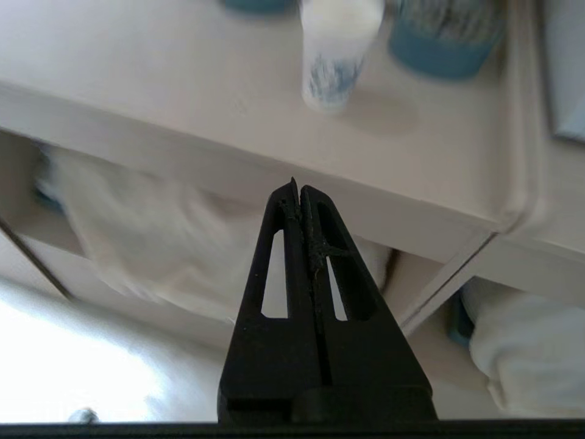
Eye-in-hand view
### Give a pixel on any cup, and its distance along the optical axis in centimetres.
column 334, row 61, 37 cm

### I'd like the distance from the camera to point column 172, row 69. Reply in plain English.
Point column 172, row 69 sits about 45 cm away.

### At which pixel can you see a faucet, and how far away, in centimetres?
I can't tell, because I don't see any faucet.

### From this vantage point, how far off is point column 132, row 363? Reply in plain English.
The depth is 109 cm.

